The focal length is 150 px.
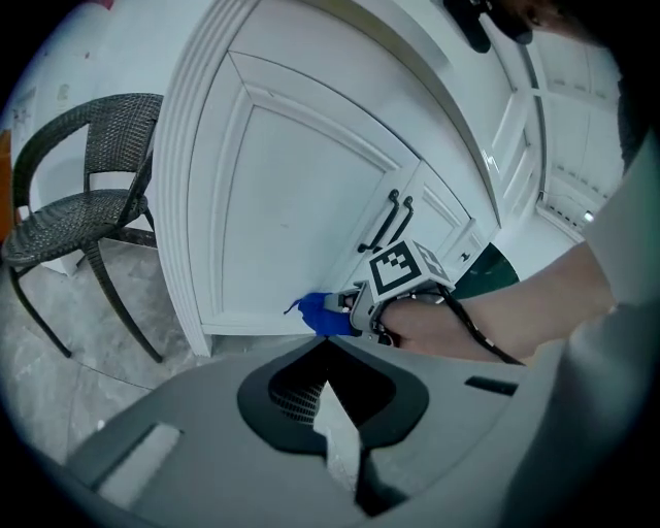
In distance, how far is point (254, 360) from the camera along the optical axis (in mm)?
70

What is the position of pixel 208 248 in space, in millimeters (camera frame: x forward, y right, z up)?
(189, -173, 21)

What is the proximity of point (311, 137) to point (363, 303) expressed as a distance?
0.206 meters

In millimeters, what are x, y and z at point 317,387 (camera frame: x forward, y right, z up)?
(89, -9, -85)

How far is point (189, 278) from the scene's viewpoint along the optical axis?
0.663 feet

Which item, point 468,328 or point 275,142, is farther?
point 275,142

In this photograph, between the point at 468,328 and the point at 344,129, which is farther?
the point at 344,129

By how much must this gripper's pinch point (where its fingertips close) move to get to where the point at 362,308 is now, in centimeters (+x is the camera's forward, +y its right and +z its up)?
(6.9, 3.0, -0.2)

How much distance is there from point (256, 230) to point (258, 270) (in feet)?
0.247

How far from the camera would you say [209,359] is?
0.351m

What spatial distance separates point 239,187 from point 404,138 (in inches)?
9.22

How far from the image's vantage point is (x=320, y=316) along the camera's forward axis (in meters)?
0.276

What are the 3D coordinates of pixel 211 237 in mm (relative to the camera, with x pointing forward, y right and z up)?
(182, -162, 34)

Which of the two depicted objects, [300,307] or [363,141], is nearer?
[363,141]

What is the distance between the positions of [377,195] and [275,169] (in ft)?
0.509

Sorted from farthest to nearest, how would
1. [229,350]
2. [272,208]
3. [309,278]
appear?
[229,350], [309,278], [272,208]

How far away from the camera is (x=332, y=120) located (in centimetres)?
14.2

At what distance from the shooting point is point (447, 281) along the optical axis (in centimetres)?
15.9

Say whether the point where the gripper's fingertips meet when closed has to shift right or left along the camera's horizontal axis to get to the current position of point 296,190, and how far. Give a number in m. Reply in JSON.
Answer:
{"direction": "left", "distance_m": 0.052}

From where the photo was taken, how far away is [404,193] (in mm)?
241

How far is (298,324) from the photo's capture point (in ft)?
1.298

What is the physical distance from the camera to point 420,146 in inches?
7.52

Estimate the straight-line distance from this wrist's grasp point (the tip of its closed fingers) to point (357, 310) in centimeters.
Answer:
7.8

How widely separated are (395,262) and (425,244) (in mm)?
253

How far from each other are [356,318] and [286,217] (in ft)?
0.533

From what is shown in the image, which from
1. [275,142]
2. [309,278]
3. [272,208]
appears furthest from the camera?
[309,278]

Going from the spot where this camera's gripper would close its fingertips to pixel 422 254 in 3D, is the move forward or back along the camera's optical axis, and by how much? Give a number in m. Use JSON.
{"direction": "forward", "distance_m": 0.052}
